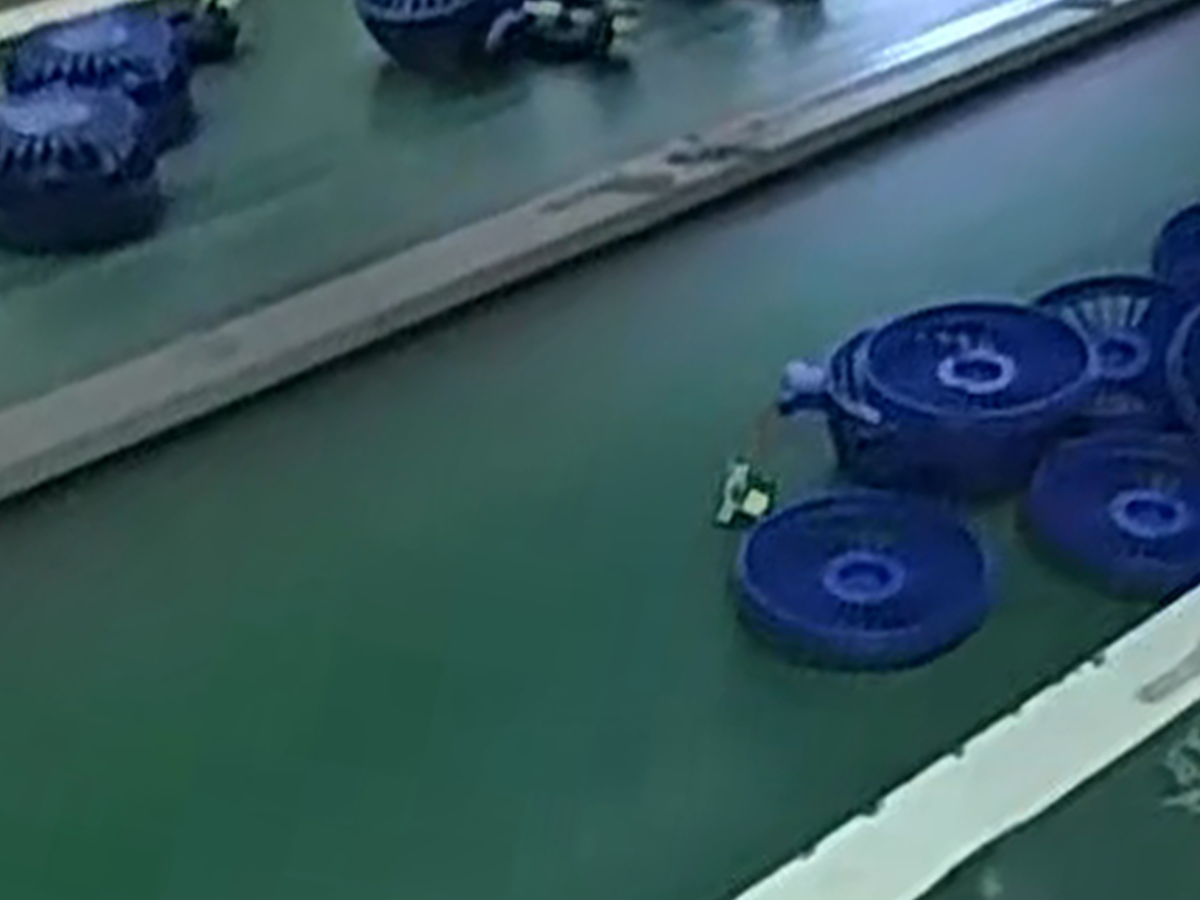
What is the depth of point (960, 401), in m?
0.808
